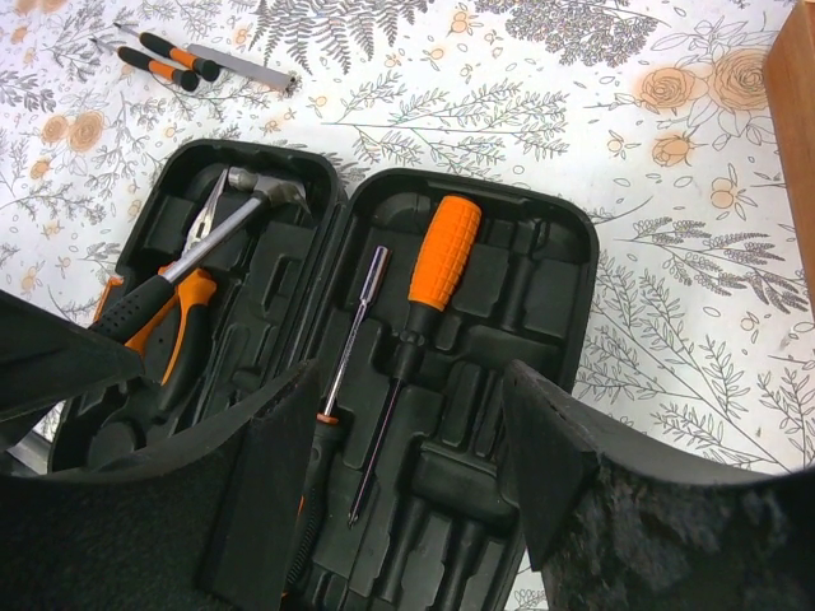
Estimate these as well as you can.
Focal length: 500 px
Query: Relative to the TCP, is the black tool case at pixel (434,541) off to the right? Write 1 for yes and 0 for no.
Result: 1
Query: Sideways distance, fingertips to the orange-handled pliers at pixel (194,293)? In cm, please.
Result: Left 14.1 centimetres
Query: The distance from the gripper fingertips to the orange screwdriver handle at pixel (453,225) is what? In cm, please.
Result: About 13.9 centimetres
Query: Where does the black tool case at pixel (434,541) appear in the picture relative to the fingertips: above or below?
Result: Below
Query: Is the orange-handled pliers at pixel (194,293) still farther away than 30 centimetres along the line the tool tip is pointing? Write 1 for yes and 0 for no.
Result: 0
